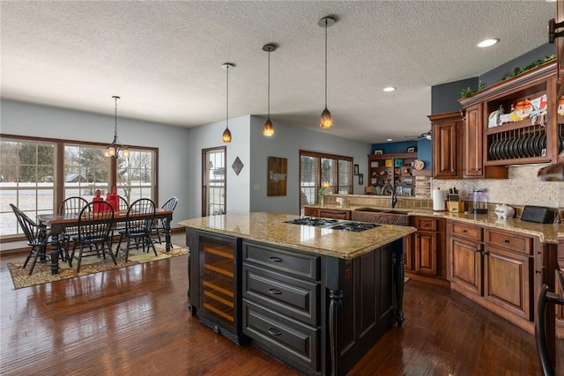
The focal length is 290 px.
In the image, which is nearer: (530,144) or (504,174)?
(530,144)

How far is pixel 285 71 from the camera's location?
3588 mm

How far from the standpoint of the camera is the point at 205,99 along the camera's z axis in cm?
475

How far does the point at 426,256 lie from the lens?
3.71 metres

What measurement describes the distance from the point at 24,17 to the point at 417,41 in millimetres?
3443

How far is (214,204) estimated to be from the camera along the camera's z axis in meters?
6.80

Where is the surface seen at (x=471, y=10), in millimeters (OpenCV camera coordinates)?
(1490, -1403, 2314)

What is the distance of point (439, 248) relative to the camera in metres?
3.63

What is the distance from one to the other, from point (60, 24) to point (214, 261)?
2428mm

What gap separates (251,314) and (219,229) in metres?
0.71

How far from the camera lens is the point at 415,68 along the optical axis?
11.4 feet

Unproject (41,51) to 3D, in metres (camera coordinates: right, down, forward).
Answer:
(-2.47, -1.40, 3.02)

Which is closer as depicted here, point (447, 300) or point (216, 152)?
point (447, 300)

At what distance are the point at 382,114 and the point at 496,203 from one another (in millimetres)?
2889

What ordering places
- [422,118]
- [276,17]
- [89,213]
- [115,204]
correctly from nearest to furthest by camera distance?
[276,17]
[89,213]
[115,204]
[422,118]

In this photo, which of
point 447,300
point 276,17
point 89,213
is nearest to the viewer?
point 276,17

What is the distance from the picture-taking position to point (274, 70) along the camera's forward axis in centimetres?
356

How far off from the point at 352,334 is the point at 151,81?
3805mm

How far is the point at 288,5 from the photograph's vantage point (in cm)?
228

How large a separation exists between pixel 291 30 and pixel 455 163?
2.68 m

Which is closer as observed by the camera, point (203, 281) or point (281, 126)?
point (203, 281)

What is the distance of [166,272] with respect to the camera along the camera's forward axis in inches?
163

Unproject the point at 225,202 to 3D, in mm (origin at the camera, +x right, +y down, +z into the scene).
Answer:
(-1238, 326, 6395)
